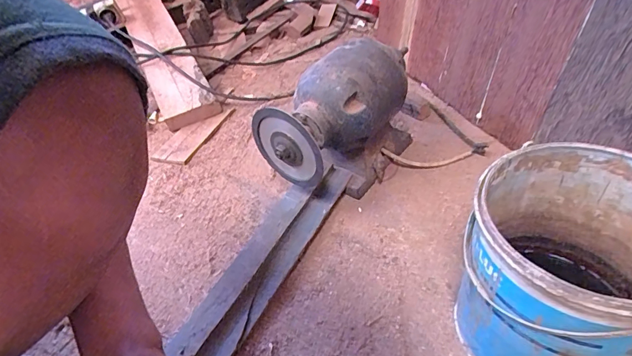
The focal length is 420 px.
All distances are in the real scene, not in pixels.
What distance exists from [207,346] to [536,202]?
1.306 ft

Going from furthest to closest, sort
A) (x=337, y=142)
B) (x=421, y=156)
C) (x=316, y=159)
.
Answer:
(x=421, y=156) → (x=337, y=142) → (x=316, y=159)

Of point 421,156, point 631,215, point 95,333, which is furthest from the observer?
point 421,156

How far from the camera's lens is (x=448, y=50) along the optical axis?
800mm

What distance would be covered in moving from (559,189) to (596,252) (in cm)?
9.9

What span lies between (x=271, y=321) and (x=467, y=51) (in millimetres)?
569

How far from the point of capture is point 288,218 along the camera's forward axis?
0.602 metres

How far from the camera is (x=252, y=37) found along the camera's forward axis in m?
1.191

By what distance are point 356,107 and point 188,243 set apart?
0.309m

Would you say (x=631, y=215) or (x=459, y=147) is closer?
(x=631, y=215)

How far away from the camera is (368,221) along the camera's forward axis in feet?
2.021

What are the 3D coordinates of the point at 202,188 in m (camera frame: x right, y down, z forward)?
(-0.190, 0.017, 0.709)

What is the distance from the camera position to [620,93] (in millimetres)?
534

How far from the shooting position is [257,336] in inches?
19.21

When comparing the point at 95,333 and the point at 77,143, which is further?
the point at 95,333

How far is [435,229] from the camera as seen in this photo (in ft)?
1.941

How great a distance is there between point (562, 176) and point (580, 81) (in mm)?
213

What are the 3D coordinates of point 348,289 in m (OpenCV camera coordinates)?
(0.040, 0.139, 0.528)

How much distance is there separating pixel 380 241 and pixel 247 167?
11.14 inches

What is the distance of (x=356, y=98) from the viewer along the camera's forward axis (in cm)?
56.7

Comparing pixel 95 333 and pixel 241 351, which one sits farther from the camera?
pixel 241 351

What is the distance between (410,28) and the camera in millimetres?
869

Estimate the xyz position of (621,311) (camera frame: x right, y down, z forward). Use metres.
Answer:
(0.204, 0.089, 0.282)
